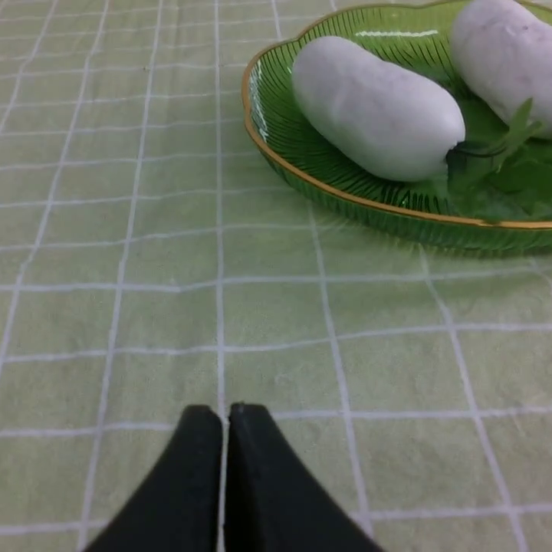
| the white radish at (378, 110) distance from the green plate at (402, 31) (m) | 0.135 |
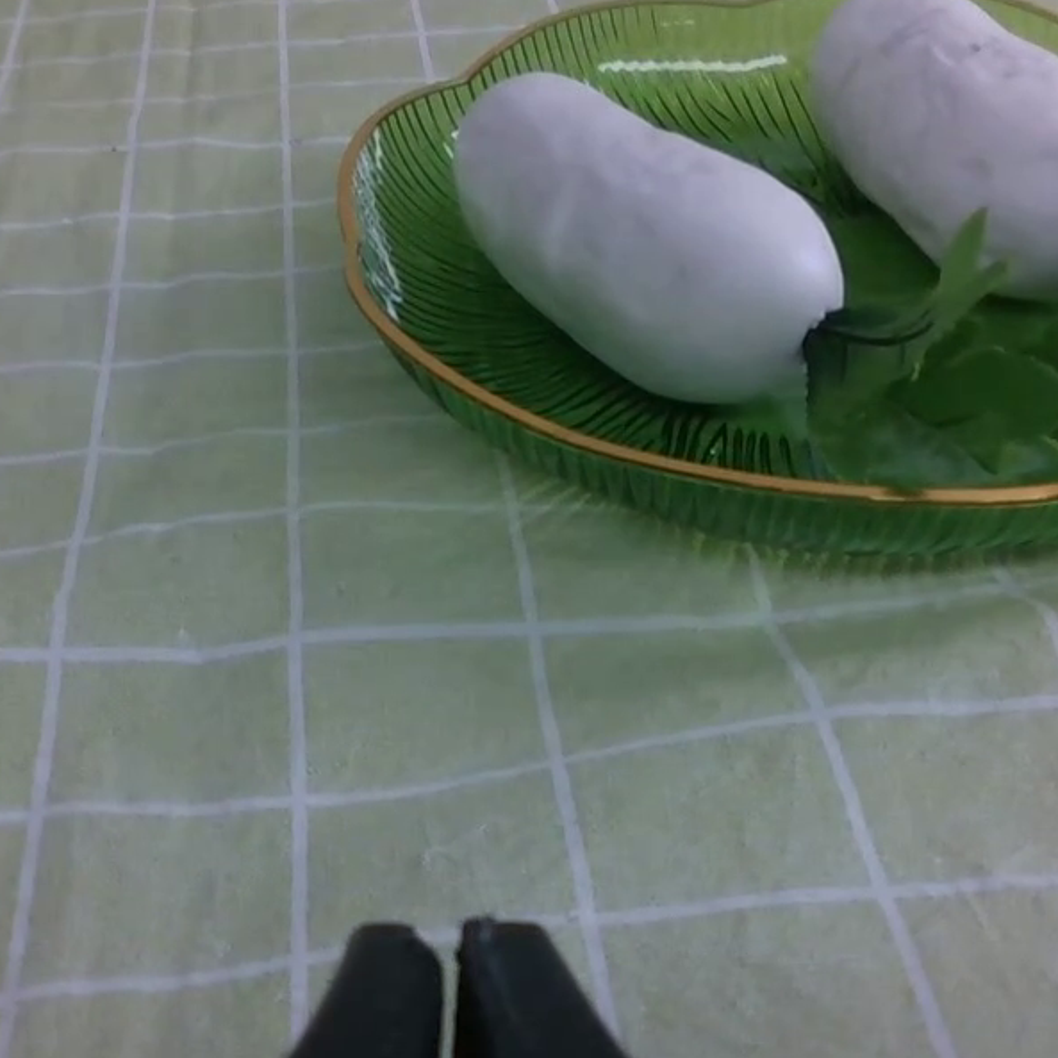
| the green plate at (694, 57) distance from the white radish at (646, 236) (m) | 0.134 |
